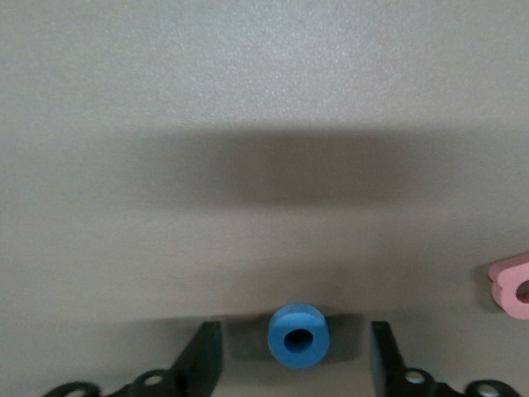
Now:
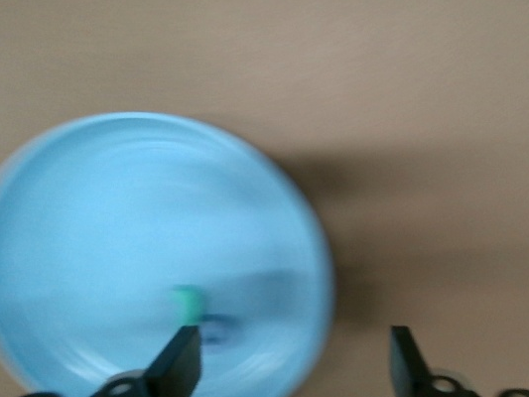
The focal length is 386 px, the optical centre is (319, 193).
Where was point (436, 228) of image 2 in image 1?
[14, 352]
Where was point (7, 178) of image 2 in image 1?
out of view
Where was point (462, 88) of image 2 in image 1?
[24, 152]
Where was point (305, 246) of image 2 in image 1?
out of view
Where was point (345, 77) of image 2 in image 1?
out of view
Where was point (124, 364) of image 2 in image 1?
out of view
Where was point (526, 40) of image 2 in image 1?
[115, 83]
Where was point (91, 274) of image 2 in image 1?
out of view
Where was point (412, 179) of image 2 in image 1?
out of view
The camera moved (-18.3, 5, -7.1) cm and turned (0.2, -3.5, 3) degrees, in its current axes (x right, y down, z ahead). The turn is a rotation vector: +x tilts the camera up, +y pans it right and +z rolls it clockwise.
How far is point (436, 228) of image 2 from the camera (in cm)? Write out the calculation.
Same point in image 1: (14, 352)
Lens distortion: small
Corrected for the turn = (14, 352) rotated by (-0.2, 3.5, -3) degrees = (58, 361)
Parallax in x = 58 - 436 = -378 px
Pixels from centre = 58 - 319 = -261 px
Depth = (focal length · move right - pixels from centre · move ahead) / parallax = (386 · (-18.3) - (-261) · (-7.1)) / (-378) = (-7063.8 - 1853.1) / (-378) = -8916.9 / (-378) = 23.6 cm
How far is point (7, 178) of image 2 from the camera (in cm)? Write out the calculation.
Same point in image 1: out of view, so can't triangulate
Depth ≈ 20.7 cm
